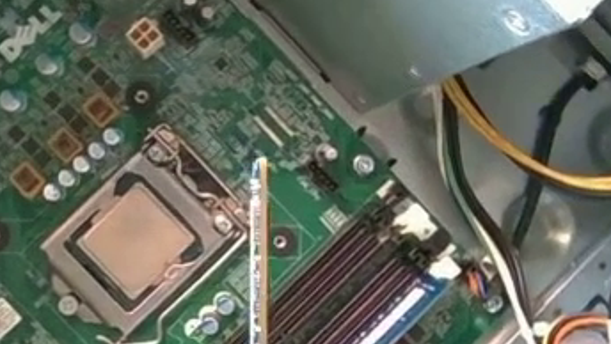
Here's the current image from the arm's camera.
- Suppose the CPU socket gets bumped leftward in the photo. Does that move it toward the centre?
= no
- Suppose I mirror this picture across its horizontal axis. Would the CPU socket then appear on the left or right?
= left
